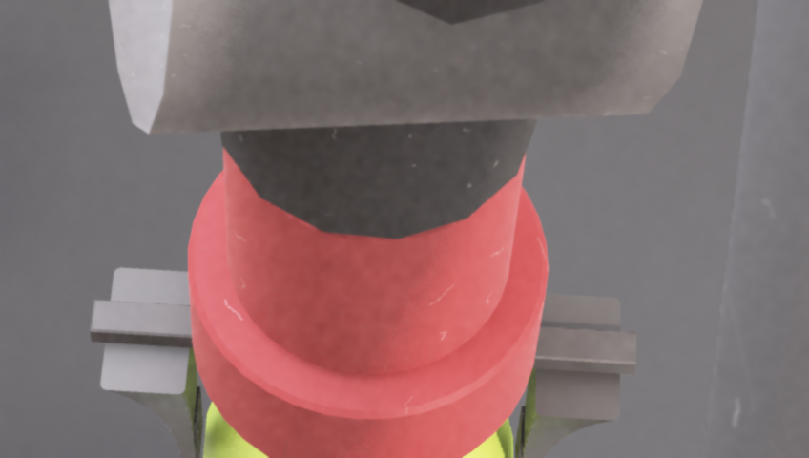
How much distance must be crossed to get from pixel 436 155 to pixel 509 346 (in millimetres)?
93

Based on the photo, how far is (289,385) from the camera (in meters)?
0.582

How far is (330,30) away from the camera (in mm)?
451

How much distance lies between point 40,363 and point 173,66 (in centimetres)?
74.3

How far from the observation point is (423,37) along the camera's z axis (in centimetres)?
45.6

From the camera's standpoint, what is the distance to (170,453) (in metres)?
1.157

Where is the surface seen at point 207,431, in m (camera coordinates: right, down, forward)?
(-0.052, 0.053, 0.688)

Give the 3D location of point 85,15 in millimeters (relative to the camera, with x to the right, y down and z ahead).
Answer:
(-130, -87, 1071)

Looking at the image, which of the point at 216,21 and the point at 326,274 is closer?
the point at 216,21

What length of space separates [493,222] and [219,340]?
7.6cm

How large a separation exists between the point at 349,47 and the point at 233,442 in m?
0.236

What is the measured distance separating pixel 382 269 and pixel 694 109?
1.347ft

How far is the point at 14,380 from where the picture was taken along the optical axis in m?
1.191

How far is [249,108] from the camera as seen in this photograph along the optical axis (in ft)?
1.527

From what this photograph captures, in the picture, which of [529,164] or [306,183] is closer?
[306,183]

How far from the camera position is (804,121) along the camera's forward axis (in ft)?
0.996

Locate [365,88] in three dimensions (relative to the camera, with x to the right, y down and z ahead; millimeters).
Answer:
(-7, -25, 463)

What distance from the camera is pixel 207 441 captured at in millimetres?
685

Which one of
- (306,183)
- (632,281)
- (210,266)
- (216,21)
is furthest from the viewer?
(632,281)

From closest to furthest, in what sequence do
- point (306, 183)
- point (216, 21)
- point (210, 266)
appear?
1. point (216, 21)
2. point (306, 183)
3. point (210, 266)

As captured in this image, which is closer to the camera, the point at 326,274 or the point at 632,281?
the point at 326,274

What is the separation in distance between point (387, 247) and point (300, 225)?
0.72 inches

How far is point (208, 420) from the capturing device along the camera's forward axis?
690mm
